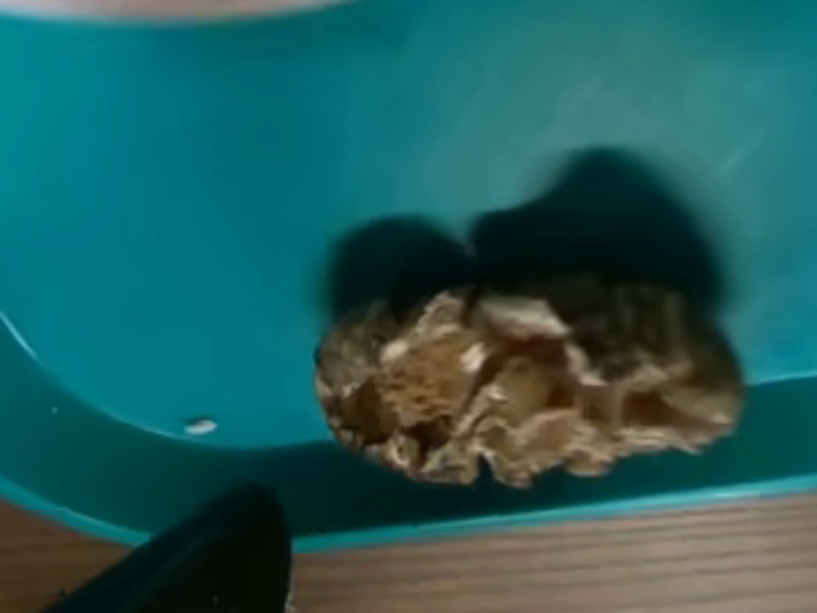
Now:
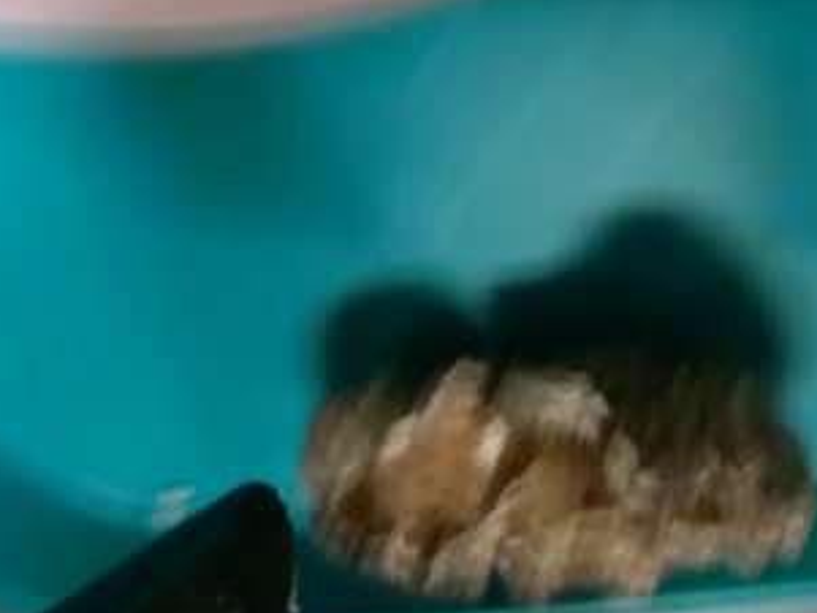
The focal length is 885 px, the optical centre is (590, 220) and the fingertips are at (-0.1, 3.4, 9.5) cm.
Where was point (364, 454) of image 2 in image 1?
[362, 375]
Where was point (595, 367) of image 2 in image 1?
[551, 295]
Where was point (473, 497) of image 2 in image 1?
[457, 403]
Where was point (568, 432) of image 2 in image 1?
[532, 347]
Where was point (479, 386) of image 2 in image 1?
[456, 315]
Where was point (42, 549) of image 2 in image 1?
[92, 462]
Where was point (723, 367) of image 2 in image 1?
[655, 289]
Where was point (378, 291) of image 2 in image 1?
[376, 225]
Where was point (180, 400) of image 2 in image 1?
[208, 332]
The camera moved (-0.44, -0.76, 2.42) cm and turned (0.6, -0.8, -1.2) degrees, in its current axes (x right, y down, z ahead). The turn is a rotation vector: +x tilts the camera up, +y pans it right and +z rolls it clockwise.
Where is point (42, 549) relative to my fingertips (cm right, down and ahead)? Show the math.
In image 1: (92, 462)
Lens distortion: small
Corrected for the turn = (92, 462) rotated by (-0.6, 0.8, 1.2) degrees = (102, 460)
Parallax in y = 460 - 549 = -89 px
Pixels from centre = 460 - 220 = 240 px
Depth = (focal length × move down - pixels from centre × move ahead) / parallax = (885 × (-0.76) - 240 × 2.42) / (-89) = (-672.6 - 580.8) / (-89) = -1253.4 / (-89) = 14.1 cm
Right of the camera ≈ -8.9 cm
Down from the camera ≈ 5.3 cm
Offset = (right, down, depth) - fingertips = (-8.9, 5.3, 14.1) - (-0.1, 3.4, 9.5) = (-8.8, 1.9, 4.6) cm
Would the fingertips close on that exact spot? no
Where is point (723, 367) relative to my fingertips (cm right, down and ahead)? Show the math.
In image 1: (655, 289)
Lens distortion: small
Corrected for the turn = (655, 289) rotated by (-0.6, 0.8, 1.2) degrees = (666, 300)
Parallax in y = 300 - 367 = -67 px
Pixels from centre = 300 - 220 = 80 px
Depth = (focal length × move down - pixels from centre × move ahead) / parallax = (885 × (-0.76) - 80 × 2.42) / (-67) = (-672.6 - 193.6) / (-67) = -866.2 / (-67) = 12.9 cm
Right of the camera = (x - centre x) × depth / focal length = (723 - 590) × 12.9 / 885 = 1.9 cm
Down from the camera = (y - centre y) × depth / focal length = (367 - 220) × 12.9 / 885 = 2.1 cm
Offset = (right, down, depth) - fingertips = (1.9, 2.1, 12.9) - (-0.1, 3.4, 9.5) = (2.0, -1.3, 3.4) cm
Would the fingertips close on that exact spot? no
